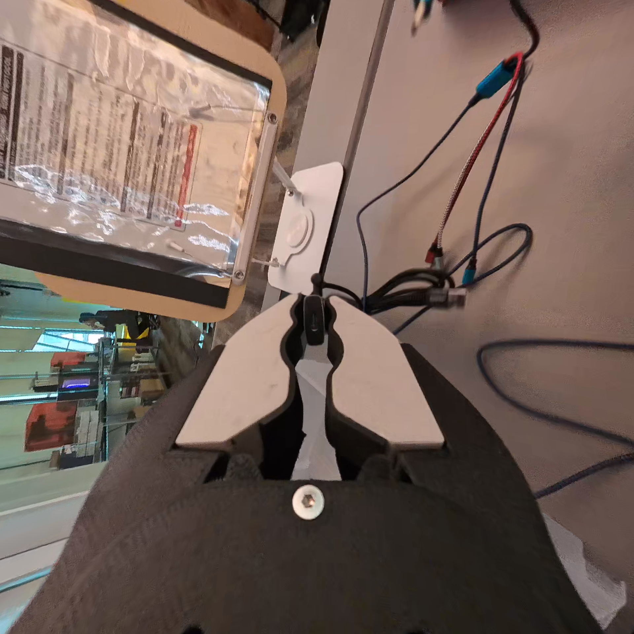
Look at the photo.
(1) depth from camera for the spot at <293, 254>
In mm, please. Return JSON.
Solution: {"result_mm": 496}
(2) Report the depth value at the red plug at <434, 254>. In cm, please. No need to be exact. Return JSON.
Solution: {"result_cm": 28}
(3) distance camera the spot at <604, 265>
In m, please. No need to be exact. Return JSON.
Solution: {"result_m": 0.19}
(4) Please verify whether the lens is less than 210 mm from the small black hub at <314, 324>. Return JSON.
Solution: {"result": true}
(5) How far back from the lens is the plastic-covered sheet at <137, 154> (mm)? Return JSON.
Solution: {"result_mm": 301}
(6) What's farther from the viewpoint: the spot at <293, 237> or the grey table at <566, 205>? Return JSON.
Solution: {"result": "spot at <293, 237>"}
